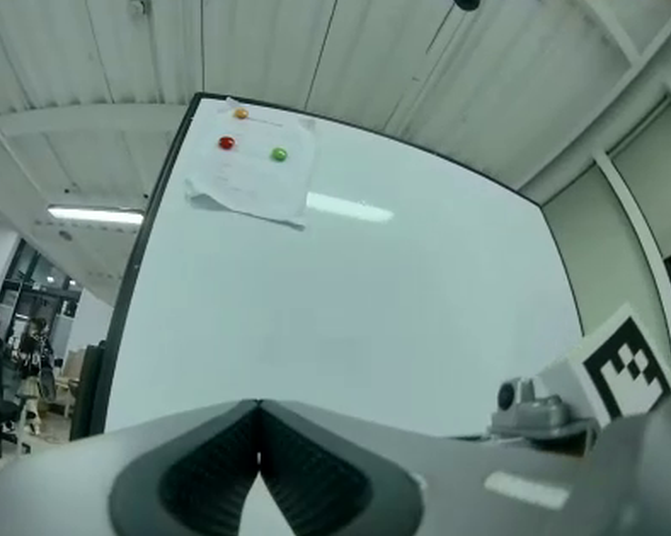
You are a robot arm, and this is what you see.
Next, the distance between point (465, 211) and point (234, 300). Give it in centimetres.
The vector from point (465, 211) to point (234, 300) has a length of 45.3 centimeters.
Next, the distance between point (375, 199) and point (239, 53). Give it in centimetres.
The vector from point (375, 199) to point (239, 53) has a length of 123.6 centimeters.
Next, the distance between point (155, 324) and point (193, 320). Give it in centimetres.
The vector from point (155, 324) to point (193, 320) has a length of 3.9 centimeters.
